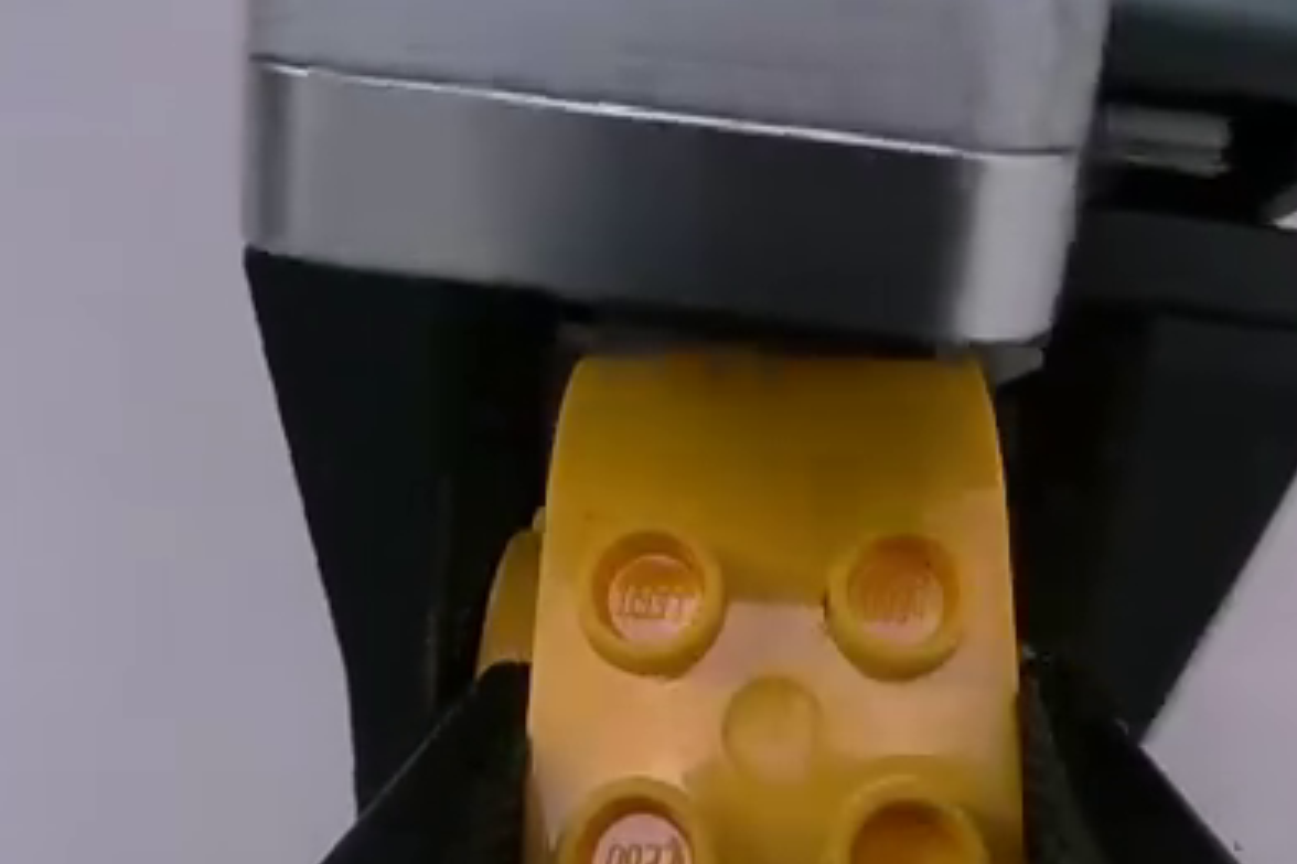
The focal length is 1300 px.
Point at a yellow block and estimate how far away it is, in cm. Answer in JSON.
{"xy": [775, 657], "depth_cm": 8.6}
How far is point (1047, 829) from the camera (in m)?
0.08
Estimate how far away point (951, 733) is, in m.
0.09
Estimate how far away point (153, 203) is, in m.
0.19
